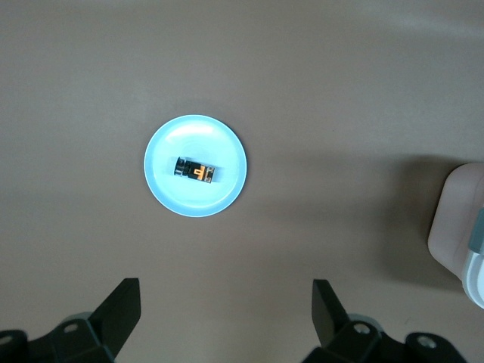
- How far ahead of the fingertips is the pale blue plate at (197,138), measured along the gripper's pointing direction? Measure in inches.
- 14.9 inches.
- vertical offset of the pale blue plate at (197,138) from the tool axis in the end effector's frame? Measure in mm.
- Up by 114 millimeters.
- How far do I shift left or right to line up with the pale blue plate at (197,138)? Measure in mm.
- Left by 75 millimeters.
